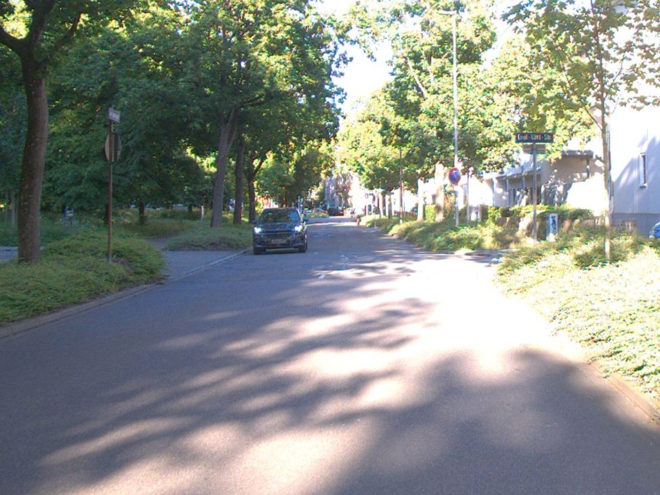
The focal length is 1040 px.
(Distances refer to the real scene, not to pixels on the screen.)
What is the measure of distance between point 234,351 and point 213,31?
1345 inches

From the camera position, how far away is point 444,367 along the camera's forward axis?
1002 cm

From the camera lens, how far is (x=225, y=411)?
798cm

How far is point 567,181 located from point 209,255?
111ft

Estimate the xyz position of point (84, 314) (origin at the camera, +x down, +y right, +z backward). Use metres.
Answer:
(0.96, -3.73, -16.37)

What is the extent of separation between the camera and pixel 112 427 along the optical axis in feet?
24.9

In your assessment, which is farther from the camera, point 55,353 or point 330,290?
point 330,290

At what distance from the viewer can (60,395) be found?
910 centimetres

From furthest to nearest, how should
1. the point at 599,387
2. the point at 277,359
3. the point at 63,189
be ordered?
the point at 63,189 > the point at 277,359 > the point at 599,387

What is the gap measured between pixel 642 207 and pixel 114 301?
2828cm

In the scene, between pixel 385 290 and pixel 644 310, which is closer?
pixel 644 310

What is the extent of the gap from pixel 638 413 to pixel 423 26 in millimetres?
45236

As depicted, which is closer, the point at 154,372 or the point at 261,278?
the point at 154,372

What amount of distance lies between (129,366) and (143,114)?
125 feet

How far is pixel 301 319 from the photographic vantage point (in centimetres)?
1438

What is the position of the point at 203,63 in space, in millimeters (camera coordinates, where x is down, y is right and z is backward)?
(-7222, -5174, -43058)

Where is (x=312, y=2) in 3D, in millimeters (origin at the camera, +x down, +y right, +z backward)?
(-9998, -753, -44307)

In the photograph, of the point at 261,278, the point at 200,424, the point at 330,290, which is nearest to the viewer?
the point at 200,424

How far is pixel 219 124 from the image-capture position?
51929 mm

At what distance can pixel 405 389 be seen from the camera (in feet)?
28.6

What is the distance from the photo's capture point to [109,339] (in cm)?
1302

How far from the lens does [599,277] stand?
1373cm

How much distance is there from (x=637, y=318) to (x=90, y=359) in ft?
18.8
